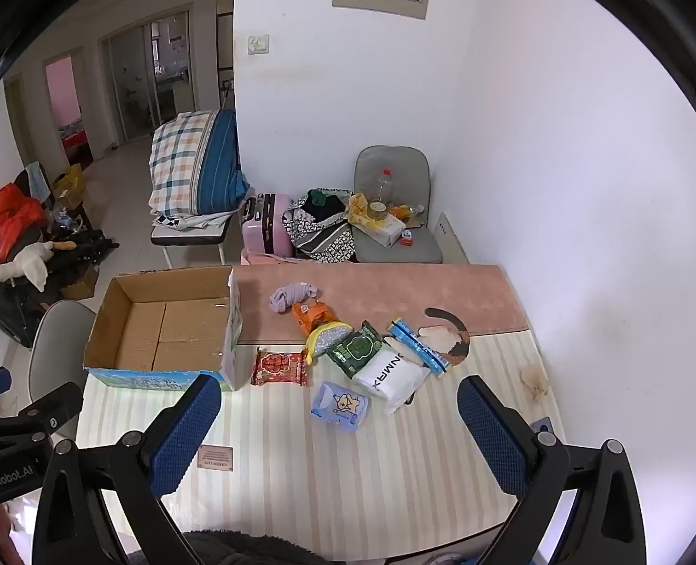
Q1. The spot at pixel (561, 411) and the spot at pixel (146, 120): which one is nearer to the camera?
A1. the spot at pixel (561, 411)

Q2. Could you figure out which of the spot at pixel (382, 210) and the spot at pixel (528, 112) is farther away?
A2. the spot at pixel (382, 210)

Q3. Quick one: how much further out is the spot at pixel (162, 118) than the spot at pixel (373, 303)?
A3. approximately 229.5 centimetres

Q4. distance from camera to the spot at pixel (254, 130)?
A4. approximately 106.9 centimetres

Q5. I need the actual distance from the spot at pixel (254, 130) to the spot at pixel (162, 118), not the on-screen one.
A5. approximately 355.5 centimetres

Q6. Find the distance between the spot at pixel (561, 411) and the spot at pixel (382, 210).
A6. approximately 107.0 centimetres

